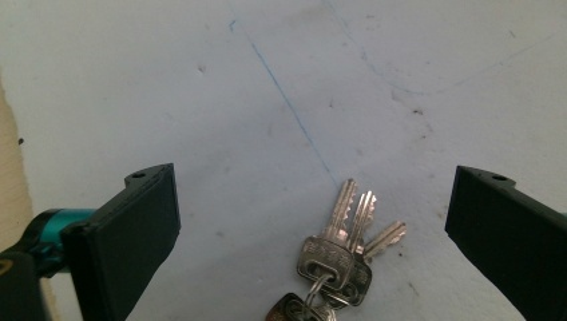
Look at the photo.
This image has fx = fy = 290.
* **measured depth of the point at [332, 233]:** 13.7 cm.
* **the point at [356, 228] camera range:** 13.9 cm.
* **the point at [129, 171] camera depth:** 14.5 cm.
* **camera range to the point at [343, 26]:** 17.4 cm.
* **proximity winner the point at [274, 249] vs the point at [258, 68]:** The point at [274, 249].
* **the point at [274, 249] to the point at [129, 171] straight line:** 8.2 cm.
